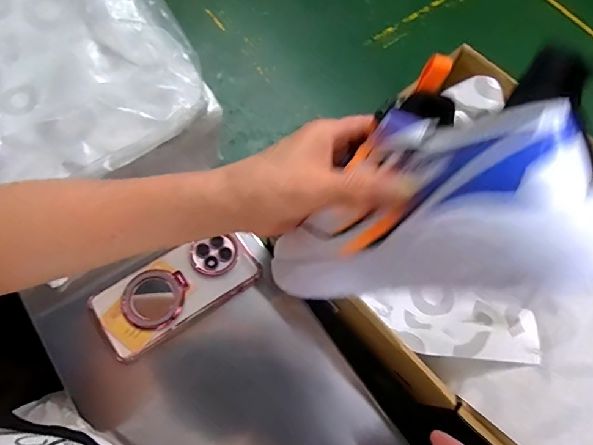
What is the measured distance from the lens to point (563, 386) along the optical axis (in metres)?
0.310

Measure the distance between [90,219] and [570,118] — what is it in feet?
0.882

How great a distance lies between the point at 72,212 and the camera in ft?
0.910

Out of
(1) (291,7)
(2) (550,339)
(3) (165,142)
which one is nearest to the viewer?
(2) (550,339)

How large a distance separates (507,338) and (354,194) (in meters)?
0.206

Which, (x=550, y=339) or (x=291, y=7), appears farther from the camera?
(x=291, y=7)

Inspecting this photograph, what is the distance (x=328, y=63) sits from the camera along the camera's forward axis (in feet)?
2.067

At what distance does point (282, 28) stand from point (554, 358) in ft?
1.804

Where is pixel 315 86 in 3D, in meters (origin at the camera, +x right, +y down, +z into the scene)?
(0.028, -0.195, 0.620)

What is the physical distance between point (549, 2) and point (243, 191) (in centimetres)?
68.2

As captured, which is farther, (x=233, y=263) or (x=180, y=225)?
(x=233, y=263)

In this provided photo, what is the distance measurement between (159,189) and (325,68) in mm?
434

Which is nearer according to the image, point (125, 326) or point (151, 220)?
point (151, 220)

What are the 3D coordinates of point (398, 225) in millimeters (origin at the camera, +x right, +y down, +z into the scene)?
(55, 2, 232)

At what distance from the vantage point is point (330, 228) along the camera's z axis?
0.265 meters

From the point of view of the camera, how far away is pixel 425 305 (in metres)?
0.432

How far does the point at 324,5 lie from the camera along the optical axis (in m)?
0.664

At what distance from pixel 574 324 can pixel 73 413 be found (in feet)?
1.482

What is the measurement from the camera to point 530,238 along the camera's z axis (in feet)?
0.567

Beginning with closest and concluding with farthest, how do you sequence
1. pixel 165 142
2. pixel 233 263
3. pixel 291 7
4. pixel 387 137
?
pixel 387 137
pixel 165 142
pixel 233 263
pixel 291 7

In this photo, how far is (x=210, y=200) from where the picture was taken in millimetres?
266

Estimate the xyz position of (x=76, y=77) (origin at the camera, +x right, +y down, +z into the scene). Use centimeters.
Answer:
(-21.1, -13.9, 41.5)

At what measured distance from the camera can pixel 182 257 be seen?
0.453 meters
